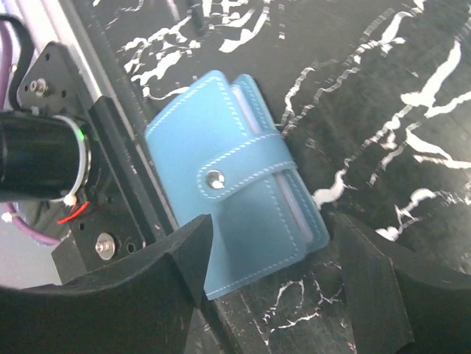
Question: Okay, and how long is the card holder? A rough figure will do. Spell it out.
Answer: ten centimetres

